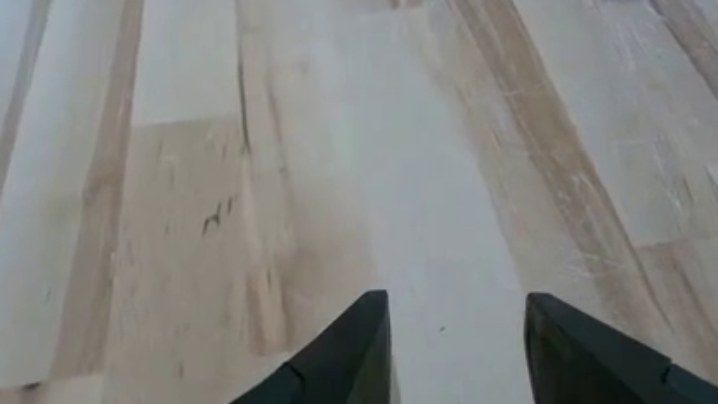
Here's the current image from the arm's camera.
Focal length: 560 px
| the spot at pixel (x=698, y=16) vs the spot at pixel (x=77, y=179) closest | the spot at pixel (x=77, y=179) |
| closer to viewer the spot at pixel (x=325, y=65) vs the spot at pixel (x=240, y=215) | the spot at pixel (x=240, y=215) |
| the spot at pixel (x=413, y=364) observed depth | 17.1 centimeters |
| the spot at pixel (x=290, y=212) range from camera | 20.9 centimeters |
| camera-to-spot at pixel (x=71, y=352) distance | 18.2 centimeters |
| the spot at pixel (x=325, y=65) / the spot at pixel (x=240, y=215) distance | 8.6 centimeters |
